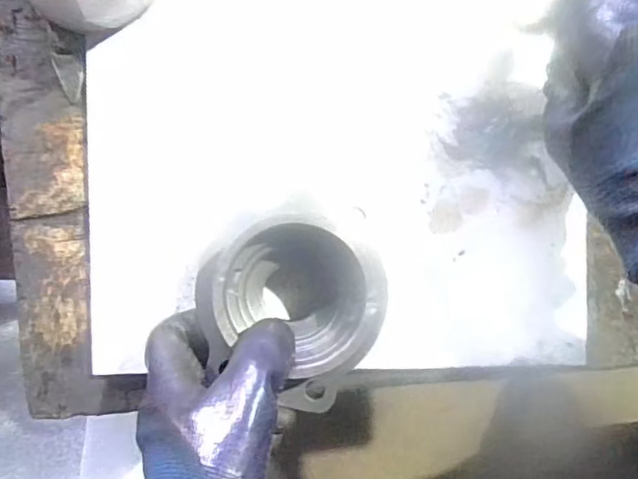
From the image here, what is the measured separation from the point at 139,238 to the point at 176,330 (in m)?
0.070

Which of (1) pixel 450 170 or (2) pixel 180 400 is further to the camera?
(1) pixel 450 170

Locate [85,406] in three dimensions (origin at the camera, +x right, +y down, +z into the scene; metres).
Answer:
(-0.144, 0.103, 0.342)

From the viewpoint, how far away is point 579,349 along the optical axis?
14.39 inches

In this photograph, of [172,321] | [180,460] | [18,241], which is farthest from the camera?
[18,241]

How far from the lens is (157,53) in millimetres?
352

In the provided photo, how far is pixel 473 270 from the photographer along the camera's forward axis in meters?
0.364

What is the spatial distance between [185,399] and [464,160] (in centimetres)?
21.8

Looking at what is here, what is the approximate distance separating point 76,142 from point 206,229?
0.094 m

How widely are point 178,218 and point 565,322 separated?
0.808 feet

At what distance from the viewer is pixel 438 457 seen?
0.634 meters

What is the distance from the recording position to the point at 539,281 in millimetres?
368

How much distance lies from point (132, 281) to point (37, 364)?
80 millimetres

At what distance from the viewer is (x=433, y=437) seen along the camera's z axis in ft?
2.090

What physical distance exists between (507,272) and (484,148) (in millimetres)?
77

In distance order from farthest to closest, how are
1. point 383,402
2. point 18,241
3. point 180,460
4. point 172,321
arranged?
point 383,402 → point 18,241 → point 172,321 → point 180,460

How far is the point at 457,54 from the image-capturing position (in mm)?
370

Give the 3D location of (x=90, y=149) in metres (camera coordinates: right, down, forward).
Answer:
(-0.136, -0.052, 0.344)

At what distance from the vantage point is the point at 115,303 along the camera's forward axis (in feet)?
1.115

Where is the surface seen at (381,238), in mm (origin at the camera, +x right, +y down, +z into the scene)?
(37, 1, 355)

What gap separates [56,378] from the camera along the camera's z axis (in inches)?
13.53

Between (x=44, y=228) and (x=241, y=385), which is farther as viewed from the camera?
(x=44, y=228)
